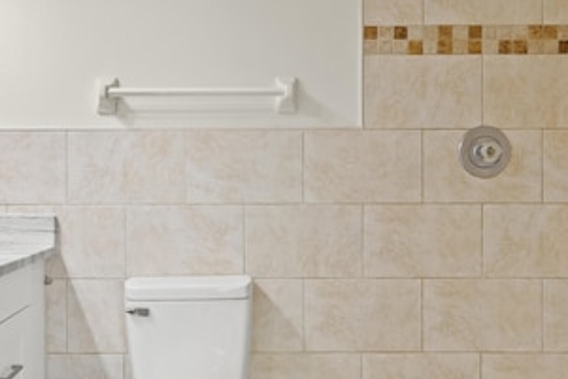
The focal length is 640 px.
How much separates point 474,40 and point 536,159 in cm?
44

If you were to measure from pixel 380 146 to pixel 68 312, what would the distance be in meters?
1.16

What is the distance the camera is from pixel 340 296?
215 centimetres

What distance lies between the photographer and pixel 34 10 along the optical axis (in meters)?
2.06

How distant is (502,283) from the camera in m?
2.21

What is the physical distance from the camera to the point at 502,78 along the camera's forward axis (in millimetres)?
2217

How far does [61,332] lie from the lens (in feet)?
6.74

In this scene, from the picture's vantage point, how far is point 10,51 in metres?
2.05

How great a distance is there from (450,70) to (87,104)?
3.94 feet

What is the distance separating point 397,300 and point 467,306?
9.0 inches

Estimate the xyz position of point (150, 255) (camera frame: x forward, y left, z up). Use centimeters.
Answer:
(208, 44, -22)

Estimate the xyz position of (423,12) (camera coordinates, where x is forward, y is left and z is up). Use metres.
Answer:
(2.19, -0.45, 0.58)

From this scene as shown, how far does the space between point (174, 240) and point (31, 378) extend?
0.61 m

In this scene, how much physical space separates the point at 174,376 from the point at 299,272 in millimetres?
523

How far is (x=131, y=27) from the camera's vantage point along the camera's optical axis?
2094mm

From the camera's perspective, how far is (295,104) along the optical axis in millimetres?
2130

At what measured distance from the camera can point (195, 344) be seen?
6.33 feet

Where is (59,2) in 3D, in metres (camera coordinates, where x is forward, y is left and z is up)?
(2.07, 0.75, 0.62)
